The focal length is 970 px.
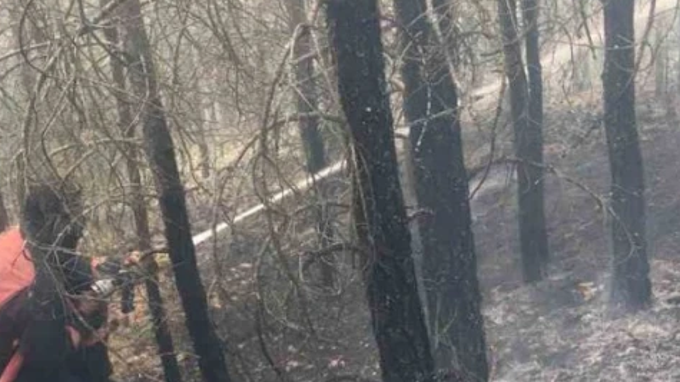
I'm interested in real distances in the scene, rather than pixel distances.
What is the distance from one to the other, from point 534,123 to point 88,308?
13.6 feet

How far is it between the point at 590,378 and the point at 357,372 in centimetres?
197

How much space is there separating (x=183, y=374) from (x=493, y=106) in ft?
23.0

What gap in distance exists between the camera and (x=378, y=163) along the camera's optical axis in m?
4.34

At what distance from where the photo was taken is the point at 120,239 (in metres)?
4.89

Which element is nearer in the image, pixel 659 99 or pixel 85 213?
pixel 85 213

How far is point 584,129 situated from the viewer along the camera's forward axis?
13229 millimetres

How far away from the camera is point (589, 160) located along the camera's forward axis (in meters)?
12.6

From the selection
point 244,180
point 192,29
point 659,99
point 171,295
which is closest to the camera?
point 244,180

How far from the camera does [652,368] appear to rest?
25.5 ft

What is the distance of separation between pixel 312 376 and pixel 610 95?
11.5ft

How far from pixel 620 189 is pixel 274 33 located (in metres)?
4.46

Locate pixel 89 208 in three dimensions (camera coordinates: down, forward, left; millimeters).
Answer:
(76, 4309, 1080)

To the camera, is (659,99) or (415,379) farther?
(659,99)

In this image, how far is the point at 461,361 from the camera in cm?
659

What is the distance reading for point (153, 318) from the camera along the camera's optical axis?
6.37 m

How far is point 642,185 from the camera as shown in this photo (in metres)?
8.42

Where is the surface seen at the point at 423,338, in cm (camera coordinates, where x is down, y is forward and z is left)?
(70, 459, -40)

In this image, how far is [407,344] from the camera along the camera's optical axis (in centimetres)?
456

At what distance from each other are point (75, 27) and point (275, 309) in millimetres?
1704

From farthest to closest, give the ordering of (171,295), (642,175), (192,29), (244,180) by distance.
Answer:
1. (171,295)
2. (642,175)
3. (192,29)
4. (244,180)

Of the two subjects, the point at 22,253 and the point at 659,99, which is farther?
the point at 659,99

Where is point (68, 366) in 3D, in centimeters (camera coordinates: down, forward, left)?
(133, 747, 203)
